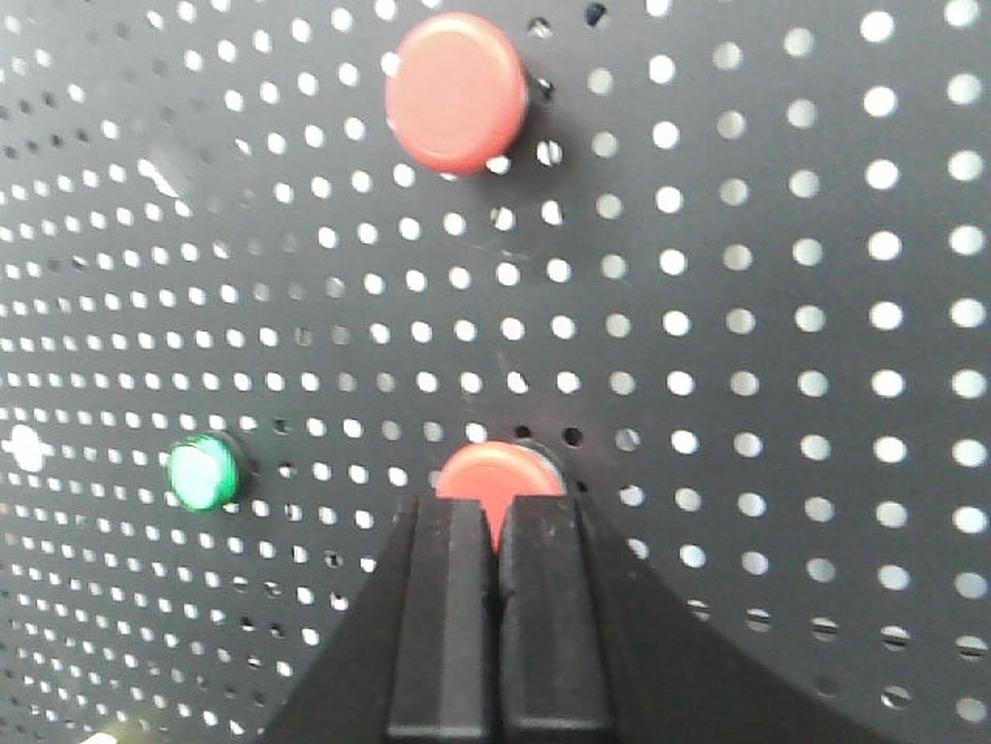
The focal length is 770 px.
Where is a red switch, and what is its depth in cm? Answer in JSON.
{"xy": [456, 93], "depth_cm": 17.4}
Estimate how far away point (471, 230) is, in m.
0.22
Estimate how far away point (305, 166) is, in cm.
24.0
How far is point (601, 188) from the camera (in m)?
0.20
